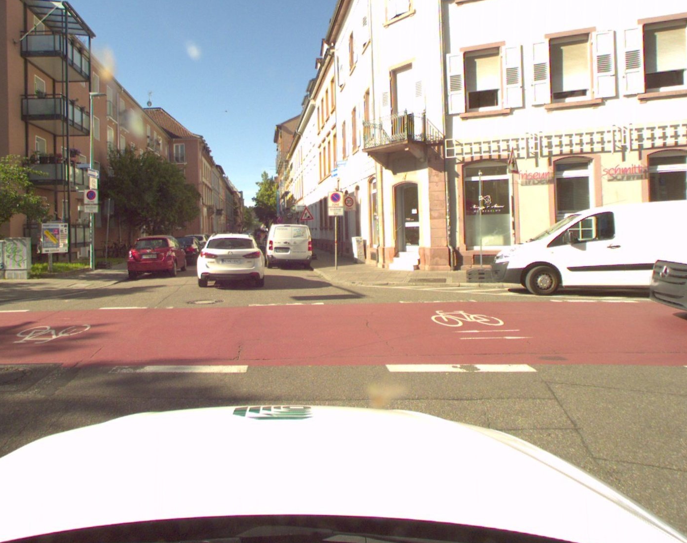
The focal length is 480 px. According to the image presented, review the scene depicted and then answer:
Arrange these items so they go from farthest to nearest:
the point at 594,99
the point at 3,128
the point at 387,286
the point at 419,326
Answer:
1. the point at 3,128
2. the point at 594,99
3. the point at 387,286
4. the point at 419,326

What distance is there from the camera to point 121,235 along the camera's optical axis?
33.3 meters

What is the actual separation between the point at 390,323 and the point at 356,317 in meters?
0.72

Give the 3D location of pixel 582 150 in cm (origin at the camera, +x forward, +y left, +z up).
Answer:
(1542, -699, 364)

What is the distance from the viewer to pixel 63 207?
77.2ft

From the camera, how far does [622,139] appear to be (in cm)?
1516

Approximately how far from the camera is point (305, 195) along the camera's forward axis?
44.4m

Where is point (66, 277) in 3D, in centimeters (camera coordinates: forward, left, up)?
(1546, 971, -24)

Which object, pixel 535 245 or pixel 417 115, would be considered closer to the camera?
pixel 535 245

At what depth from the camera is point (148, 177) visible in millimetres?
29004

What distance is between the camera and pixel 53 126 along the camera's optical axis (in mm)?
19779

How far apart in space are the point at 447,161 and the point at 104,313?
11.8m

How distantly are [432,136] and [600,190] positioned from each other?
5.09 meters

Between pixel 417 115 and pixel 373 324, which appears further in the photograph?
pixel 417 115

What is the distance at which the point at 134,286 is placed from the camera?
43.3 ft

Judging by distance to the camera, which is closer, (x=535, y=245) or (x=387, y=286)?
(x=535, y=245)

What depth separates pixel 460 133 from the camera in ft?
52.7

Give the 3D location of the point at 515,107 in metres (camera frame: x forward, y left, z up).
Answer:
(15.64, -5.26, 5.13)

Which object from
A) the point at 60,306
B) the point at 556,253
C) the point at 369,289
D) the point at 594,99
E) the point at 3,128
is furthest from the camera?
the point at 3,128

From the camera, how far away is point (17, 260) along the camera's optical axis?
1444 centimetres

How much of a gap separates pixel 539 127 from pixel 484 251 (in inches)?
162

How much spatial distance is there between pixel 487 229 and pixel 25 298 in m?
13.9

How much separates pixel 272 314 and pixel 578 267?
6.62m
